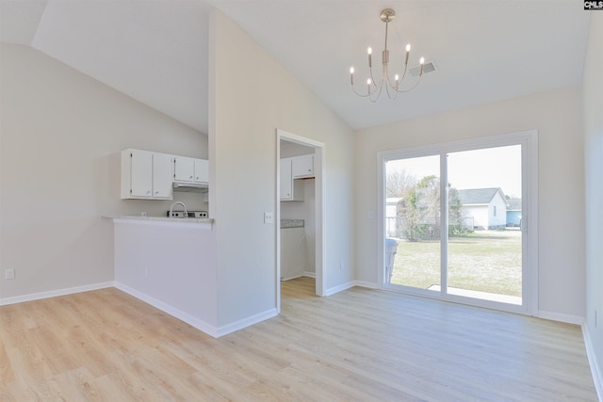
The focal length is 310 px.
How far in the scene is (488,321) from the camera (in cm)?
316

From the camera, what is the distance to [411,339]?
2.73m

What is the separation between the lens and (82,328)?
3.01 metres

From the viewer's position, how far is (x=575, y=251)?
9.96 ft

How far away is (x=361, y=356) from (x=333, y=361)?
243 mm

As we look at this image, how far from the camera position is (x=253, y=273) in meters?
3.15

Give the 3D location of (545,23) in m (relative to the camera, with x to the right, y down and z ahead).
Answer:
(1.98, -1.44, 2.49)

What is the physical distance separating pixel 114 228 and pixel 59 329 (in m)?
1.97

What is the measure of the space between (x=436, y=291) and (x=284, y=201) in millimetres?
2868

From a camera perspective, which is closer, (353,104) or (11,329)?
(11,329)

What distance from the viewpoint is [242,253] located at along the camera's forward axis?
304cm

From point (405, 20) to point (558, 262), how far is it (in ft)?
9.28

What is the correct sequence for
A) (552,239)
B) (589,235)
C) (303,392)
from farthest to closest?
(552,239), (589,235), (303,392)

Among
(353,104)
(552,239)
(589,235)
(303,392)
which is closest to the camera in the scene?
(303,392)

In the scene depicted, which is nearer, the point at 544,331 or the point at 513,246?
the point at 544,331

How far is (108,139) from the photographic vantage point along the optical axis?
4.64m

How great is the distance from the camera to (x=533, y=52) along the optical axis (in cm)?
280

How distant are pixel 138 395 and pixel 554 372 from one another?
2821 mm

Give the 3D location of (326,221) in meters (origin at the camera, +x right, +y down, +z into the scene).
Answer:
(0.34, 0.28, 4.16)

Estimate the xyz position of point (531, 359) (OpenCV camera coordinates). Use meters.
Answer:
(1.78, 1.22, 2.37)

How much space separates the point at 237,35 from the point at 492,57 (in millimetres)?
2475

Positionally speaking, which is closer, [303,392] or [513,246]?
[303,392]

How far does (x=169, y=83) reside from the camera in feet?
14.0
